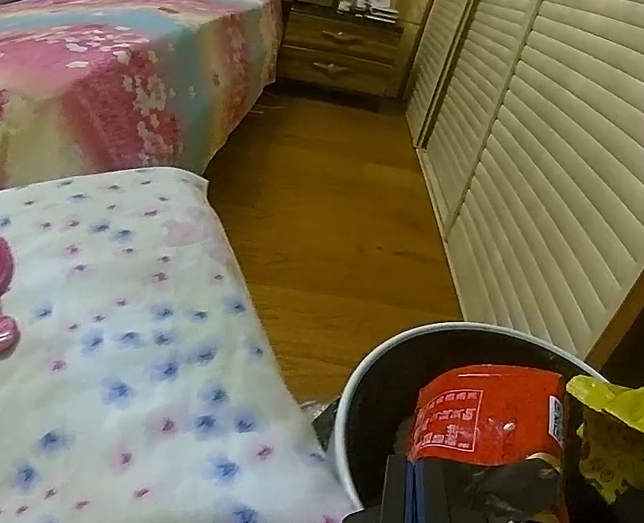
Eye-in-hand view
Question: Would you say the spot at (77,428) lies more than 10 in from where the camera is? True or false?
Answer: False.

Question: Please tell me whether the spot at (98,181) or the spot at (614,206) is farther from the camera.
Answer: spot at (614,206)

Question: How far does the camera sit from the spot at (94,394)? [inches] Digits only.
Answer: 7.2

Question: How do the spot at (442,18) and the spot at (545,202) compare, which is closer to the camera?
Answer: spot at (545,202)

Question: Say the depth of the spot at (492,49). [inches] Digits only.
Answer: 50.9

